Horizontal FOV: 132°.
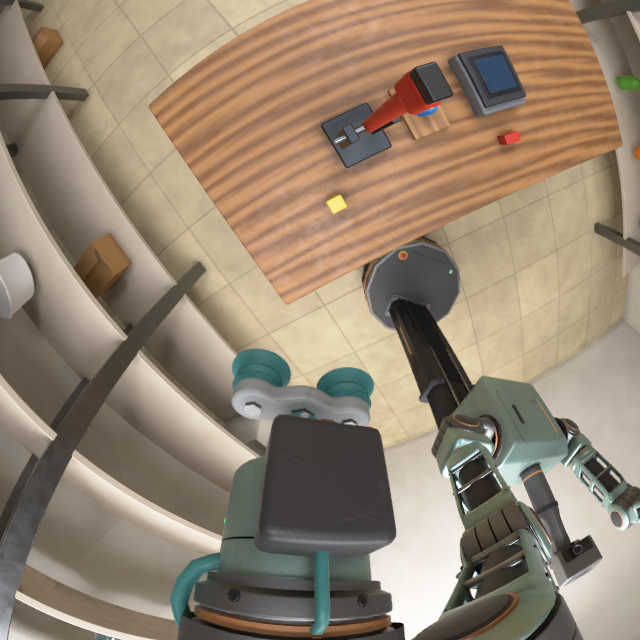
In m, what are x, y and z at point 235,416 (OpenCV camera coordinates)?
(-0.614, 0.702, 1.876)

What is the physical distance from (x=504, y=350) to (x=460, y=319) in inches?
25.54

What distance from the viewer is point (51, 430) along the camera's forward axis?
0.487m

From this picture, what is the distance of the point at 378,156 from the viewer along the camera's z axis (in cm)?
65.1

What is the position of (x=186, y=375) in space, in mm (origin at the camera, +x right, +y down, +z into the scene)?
(-881, 366, 1667)

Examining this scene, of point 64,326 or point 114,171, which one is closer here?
point 64,326

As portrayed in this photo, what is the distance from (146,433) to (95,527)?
63.8cm

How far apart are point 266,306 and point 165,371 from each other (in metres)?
0.906

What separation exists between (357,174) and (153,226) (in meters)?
1.440

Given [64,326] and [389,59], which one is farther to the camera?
[64,326]

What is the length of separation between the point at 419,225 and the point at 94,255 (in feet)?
4.653

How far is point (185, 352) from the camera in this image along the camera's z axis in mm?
1563

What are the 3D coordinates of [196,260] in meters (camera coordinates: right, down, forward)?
(-0.790, -0.381, 1.632)

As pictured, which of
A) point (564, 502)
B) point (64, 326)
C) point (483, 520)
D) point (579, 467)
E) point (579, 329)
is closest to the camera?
point (483, 520)

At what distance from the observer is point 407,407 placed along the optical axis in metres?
2.368

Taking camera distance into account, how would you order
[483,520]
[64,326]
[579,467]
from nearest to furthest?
1. [483,520]
2. [579,467]
3. [64,326]

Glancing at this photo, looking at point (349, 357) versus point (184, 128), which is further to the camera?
point (349, 357)

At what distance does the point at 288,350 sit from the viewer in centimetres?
200.8

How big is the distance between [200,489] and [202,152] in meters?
1.931

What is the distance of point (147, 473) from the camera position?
1258 millimetres

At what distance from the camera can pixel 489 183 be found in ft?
2.191

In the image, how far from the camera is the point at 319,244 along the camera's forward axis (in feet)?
2.591

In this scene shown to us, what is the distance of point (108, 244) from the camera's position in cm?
111.2
